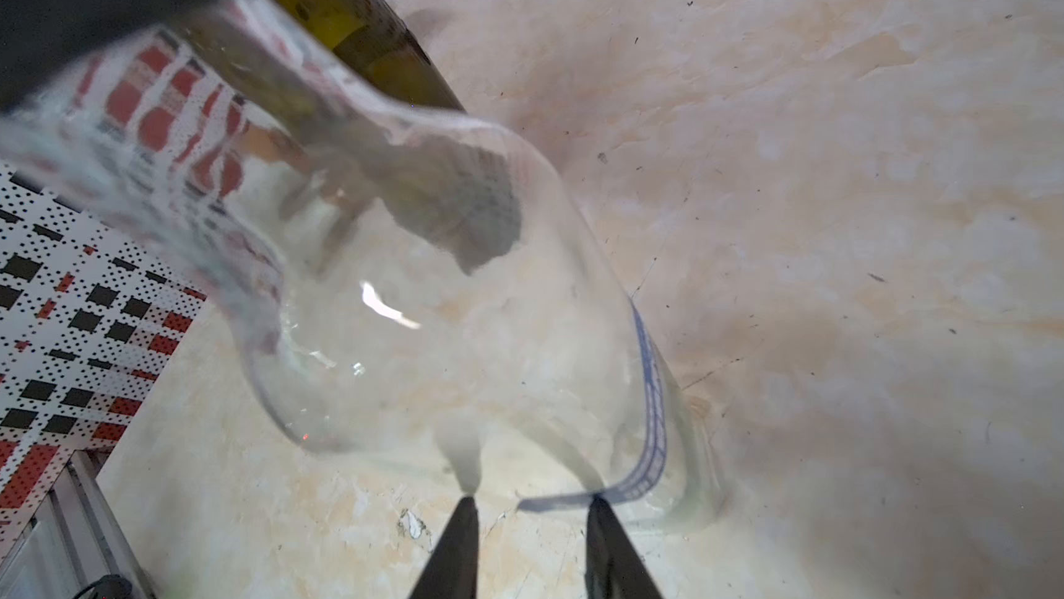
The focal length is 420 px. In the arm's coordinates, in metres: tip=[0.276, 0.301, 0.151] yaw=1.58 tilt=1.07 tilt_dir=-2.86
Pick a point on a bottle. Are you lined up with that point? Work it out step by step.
Bottle: at (350, 19)
Where the gripper would land, going straight down: (649, 546)
Error right in the image ≈ -0.077 m
Error up in the image ≈ 0.200 m
Image right, in the arm's axes = (cos(yaw), sin(yaw)) = (cos(1.58), sin(1.58)) = (-0.009, 1.000)
Image up, in the arm's axes = (-sin(yaw), cos(yaw)) = (-1.000, -0.009)
Move = error right × image right + error up × image up = -0.077 × (-0.009, 1.000) + 0.200 × (-1.000, -0.009) = (-0.199, -0.079) m
Goal = tip + move = (0.276, 0.301) + (-0.199, -0.079) = (0.077, 0.222) m
Length of the move = √((-0.199)² + (-0.079)²) = 0.214 m
Lined up (within 0.02 m)? 0.214 ≥ 0.02, so no
